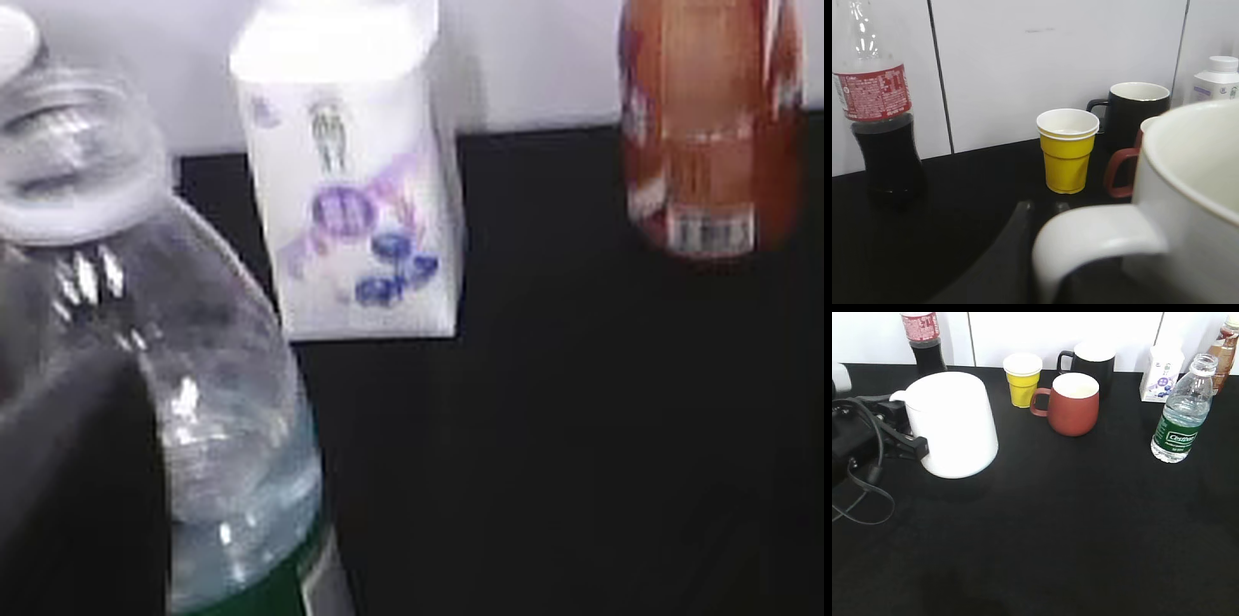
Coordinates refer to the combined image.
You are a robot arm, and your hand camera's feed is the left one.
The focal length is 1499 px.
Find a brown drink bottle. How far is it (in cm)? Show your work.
Location: (706, 99)
Opposite edges: (623, 3), (792, 3)
Apparent size = 792 - 623 = 169 px
True size ≈ 4.9 cm
Depth = focal length * true size / apparent size = 1499 * 4.9 / 169 = 43.5 cm
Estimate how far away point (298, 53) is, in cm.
39.9
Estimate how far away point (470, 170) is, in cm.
48.4
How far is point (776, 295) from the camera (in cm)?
40.9
